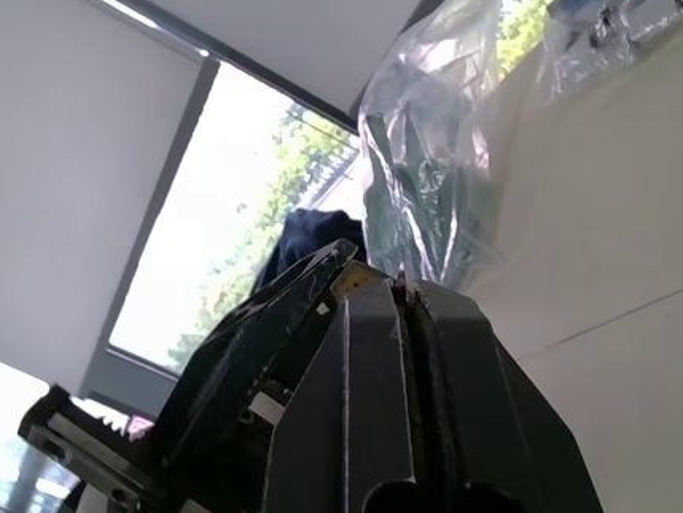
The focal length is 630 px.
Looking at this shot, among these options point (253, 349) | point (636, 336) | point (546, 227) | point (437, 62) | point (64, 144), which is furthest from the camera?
point (64, 144)

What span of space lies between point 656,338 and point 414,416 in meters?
0.268

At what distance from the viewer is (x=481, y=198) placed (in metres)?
0.556

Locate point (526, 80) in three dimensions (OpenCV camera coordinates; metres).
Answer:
(0.165, -0.157, 0.560)

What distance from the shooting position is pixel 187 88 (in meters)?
1.041

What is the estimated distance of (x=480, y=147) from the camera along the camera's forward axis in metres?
0.576

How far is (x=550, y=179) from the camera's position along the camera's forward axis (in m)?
0.477

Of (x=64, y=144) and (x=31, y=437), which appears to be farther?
(x=64, y=144)

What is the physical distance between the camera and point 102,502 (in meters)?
0.137

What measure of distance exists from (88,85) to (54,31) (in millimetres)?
95

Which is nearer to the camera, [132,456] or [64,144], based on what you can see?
[132,456]

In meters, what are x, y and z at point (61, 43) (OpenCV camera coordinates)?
(-0.452, -0.343, 1.015)

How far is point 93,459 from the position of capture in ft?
0.438

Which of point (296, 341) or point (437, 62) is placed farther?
point (437, 62)

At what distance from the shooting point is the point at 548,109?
0.518 m

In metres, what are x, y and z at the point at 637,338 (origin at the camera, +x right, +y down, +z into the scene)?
(0.146, 0.041, 0.306)

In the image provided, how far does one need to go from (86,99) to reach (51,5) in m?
0.156

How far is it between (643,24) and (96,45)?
86.3 cm

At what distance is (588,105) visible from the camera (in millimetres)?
467

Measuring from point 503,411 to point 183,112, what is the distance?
1.078 m

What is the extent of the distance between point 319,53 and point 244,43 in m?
0.122

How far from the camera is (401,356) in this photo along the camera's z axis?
0.234ft

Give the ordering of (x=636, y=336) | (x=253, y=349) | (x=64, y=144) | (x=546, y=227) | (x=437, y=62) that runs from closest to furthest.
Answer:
(x=253, y=349)
(x=636, y=336)
(x=546, y=227)
(x=437, y=62)
(x=64, y=144)
